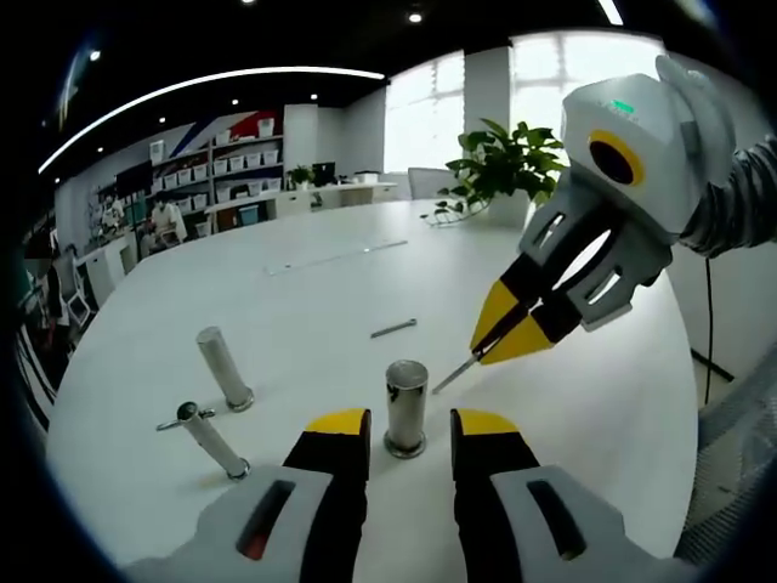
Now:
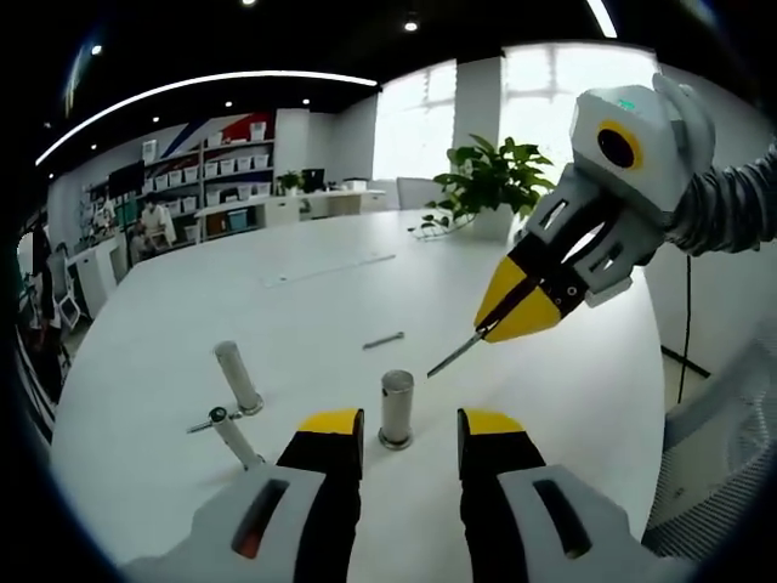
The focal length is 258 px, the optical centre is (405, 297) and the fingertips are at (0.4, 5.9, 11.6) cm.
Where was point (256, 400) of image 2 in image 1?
[246, 394]
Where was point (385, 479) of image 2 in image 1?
[394, 488]
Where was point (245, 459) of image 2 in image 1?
[225, 462]
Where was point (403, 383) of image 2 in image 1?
[413, 377]
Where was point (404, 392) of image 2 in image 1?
[416, 390]
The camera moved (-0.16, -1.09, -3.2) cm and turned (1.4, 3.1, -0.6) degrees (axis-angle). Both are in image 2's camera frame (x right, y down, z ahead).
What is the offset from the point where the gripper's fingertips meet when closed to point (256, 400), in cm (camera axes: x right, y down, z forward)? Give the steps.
Same point in image 1: (246, 394)
Lens distortion: significant, but it mostly cancels in the depth
Corrected for the turn = (246, 394) rotated by (-1.4, -3.1, 0.6) degrees = (223, 403)
Disparity in x = 223 - 256 = -33 px
Pixels from centre = 223 - 405 = -182 px
Depth = (focal length * move right - pixels from centre * move ahead) / disparity = (258 * (-0.16) - (-182) * (-3.2)) / (-33) = (-41.28 - 582.4) / (-33) = -623.68 / (-33) = 18.9 cm
Right of the camera ≈ -13.2 cm
Down from the camera ≈ 9.1 cm
Offset = (right, down, depth) - fingertips = (-13.2, 9.1, 18.9) - (0.4, 5.9, 11.6) = (-13.6, 3.2, 7.3) cm
Between the fingers? no
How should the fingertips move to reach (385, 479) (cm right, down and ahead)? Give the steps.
Same point in image 1: (394, 488)
Lens distortion: too large to triangulate
Depth by eye ≈ 14.4 cm
Right of the camera ≈ -1.4 cm
Down from the camera ≈ 12.4 cm
Offset = (right, down, depth) - fingertips = (-1.4, 12.4, 14.4) - (0.4, 5.9, 11.6) = (-1.8, 6.5, 2.8) cm
Between the fingers? no
